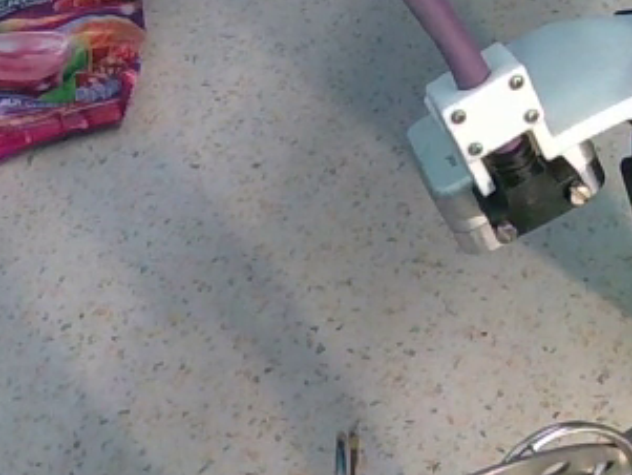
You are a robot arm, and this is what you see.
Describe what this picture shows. A pale speckled surface is seen from above, with a shiny pink and purple printed packet at the top left, a white and black mechanical device with a purple tube at the top right, and metal objects along the bottom edge.
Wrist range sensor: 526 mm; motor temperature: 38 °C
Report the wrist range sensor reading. 526 mm
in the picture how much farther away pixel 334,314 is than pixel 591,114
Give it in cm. 13.2
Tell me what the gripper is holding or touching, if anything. The gripper doesn't appear to be holding anything.
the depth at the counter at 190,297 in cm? 33.9
